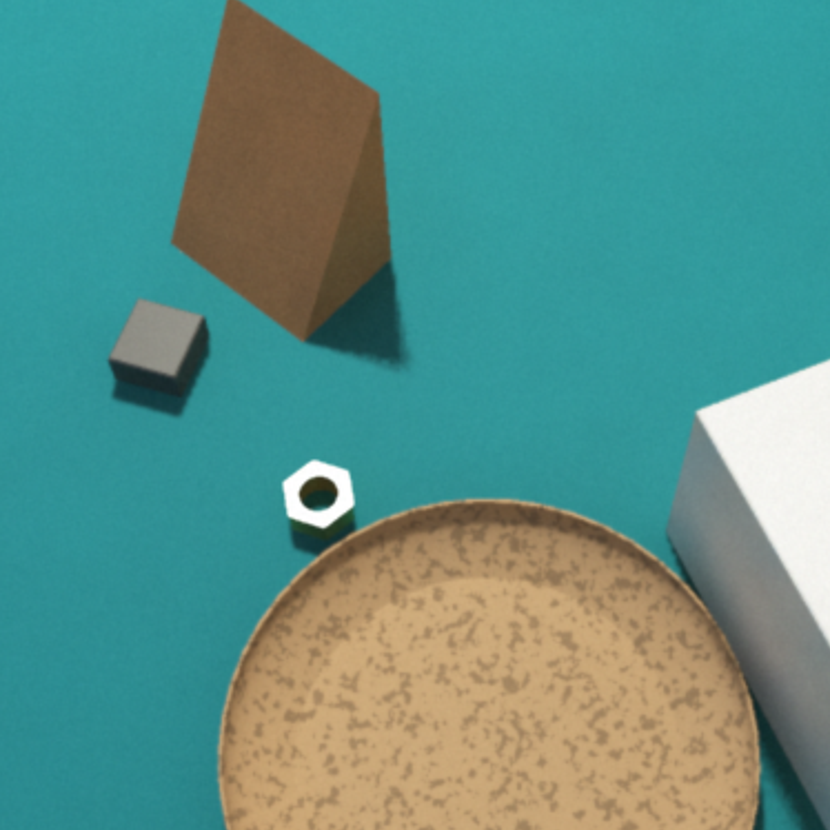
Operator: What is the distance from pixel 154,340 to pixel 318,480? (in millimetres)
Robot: 94
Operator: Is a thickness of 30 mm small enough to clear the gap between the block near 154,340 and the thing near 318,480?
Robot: yes
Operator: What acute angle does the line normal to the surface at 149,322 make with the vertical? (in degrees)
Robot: 0
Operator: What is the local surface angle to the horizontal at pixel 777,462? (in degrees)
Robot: 0
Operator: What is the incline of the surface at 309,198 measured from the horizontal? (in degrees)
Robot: 62
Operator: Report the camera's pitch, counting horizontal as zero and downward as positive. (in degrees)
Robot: 61
